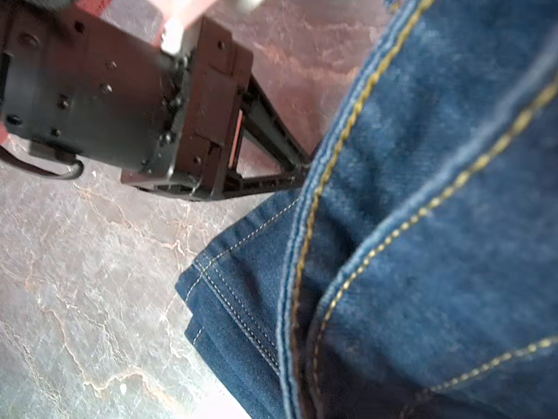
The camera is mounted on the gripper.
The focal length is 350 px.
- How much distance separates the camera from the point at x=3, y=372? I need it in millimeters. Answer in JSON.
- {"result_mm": 335}
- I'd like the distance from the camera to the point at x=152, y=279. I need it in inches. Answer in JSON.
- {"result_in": 11}
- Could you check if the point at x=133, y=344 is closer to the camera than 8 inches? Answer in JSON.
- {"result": false}
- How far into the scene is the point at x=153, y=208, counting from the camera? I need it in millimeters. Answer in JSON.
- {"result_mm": 310}
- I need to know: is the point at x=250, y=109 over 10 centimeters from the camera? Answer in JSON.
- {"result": true}
